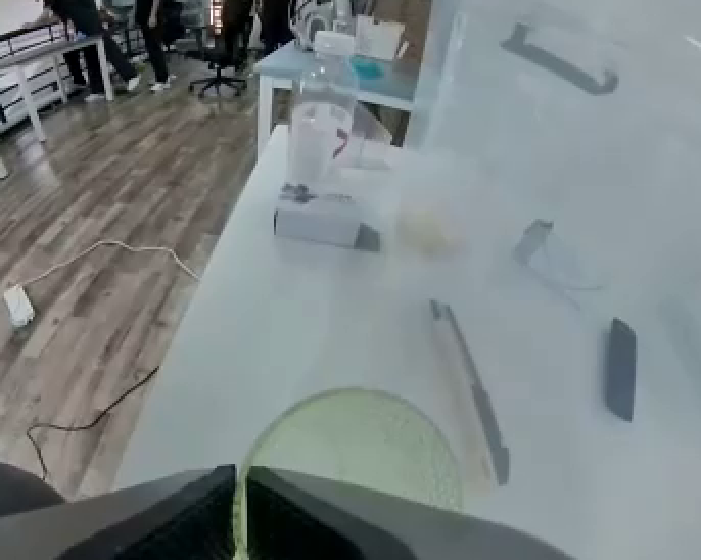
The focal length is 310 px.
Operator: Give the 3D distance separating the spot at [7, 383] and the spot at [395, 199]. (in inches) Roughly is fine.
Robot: Somewhere around 56 in.
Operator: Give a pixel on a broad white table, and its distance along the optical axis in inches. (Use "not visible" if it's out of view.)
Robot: [401, 301], 13 in
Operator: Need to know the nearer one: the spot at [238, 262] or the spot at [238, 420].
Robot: The nearer one is the spot at [238, 420].
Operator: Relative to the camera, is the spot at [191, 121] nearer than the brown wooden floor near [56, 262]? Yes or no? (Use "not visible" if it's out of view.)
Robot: no
